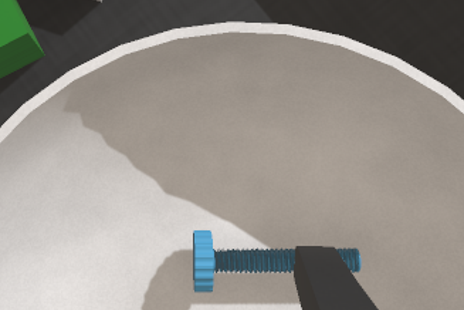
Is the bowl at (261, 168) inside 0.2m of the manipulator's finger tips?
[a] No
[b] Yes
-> b
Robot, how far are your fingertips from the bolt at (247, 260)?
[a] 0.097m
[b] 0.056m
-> a
